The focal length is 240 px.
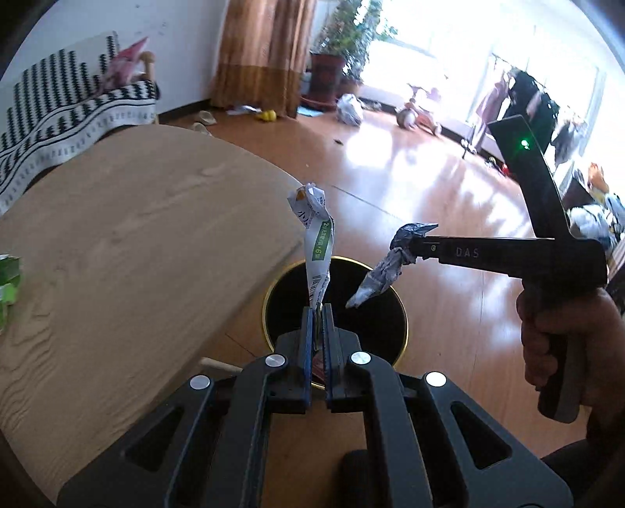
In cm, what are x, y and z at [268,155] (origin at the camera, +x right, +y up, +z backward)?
(-24.3, 53.9, -122.6)

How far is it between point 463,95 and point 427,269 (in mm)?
2661

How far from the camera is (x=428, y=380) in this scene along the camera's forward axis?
0.200 ft

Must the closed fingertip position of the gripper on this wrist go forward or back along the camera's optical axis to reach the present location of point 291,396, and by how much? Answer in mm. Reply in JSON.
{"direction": "back", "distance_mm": 68}

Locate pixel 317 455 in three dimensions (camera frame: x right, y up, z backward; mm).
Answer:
(10, -447, -393)

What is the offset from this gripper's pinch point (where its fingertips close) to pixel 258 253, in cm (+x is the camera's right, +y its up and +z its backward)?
(-4.3, 3.5, -5.8)

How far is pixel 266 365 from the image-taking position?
7.3cm

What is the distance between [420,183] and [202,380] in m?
1.496

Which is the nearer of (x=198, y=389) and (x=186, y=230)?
(x=198, y=389)

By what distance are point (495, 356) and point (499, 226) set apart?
98.5cm

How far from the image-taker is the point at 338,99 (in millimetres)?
2085

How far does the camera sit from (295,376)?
72mm

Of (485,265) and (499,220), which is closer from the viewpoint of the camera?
(485,265)

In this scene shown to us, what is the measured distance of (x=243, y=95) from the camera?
170.7cm

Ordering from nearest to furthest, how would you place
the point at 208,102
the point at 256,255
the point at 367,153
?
the point at 256,255, the point at 367,153, the point at 208,102

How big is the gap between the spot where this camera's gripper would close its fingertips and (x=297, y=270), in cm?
29.4

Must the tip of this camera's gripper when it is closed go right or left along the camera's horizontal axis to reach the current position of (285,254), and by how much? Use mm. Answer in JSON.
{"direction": "left", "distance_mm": 22}

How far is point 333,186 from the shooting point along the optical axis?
1098mm

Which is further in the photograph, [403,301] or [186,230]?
[403,301]

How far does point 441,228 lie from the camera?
103.3 cm

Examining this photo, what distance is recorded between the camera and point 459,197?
131.5 cm

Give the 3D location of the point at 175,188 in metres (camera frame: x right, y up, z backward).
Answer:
(-0.154, 0.074, -0.231)

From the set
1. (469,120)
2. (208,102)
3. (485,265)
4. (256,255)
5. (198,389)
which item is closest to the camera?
(198,389)

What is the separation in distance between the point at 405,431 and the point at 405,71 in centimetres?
318.9

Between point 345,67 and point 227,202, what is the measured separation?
2490 millimetres

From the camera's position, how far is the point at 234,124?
4.987 ft

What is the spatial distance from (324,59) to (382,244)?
6.382 feet
